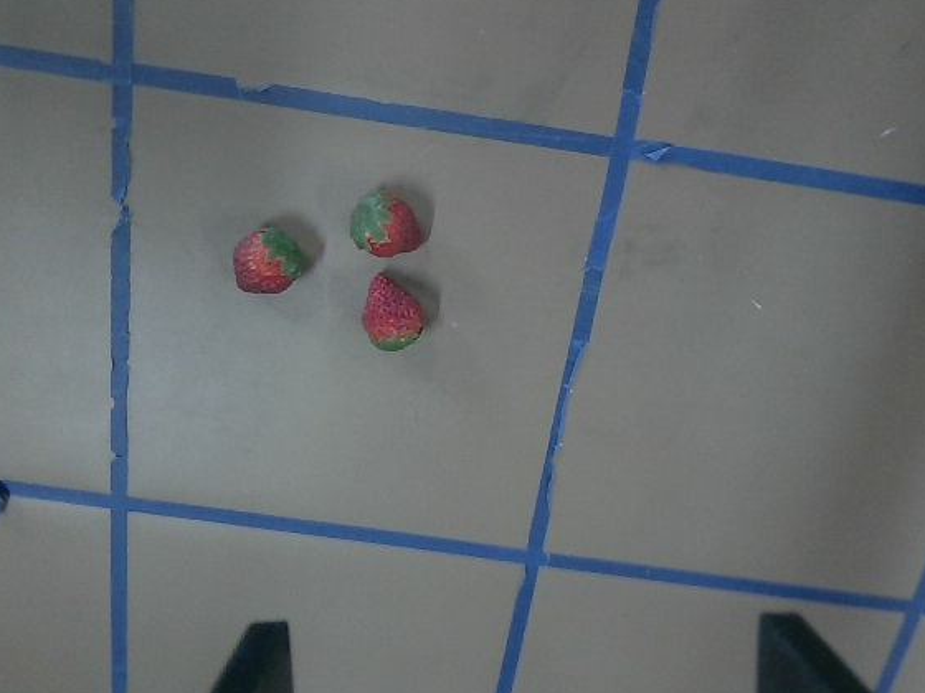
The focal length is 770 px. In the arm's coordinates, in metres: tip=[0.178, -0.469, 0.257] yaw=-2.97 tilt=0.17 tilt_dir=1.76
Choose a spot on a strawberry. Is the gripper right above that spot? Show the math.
Strawberry: at (395, 324)
Where the gripper would land: (486, 336)
Error right in the image ≈ -0.045 m
Error up in the image ≈ 0.014 m
Image right, in the arm's axes = (cos(yaw), sin(yaw)) = (cos(-2.97), sin(-2.97)) = (-0.985, -0.171)
Image up, in the arm's axes = (-sin(yaw), cos(yaw)) = (0.171, -0.985)
Move = error right × image right + error up × image up = -0.045 × (-0.985, -0.171) + 0.014 × (0.171, -0.985) = (0.047, -0.006) m
Target = tip + move = (0.178, -0.469) + (0.047, -0.006) = (0.225, -0.475) m
Distance to move = √(0.047² + (-0.006)²) = 0.047 m
Lined up (within 0.02 m)? 0.047 ≥ 0.02, so no
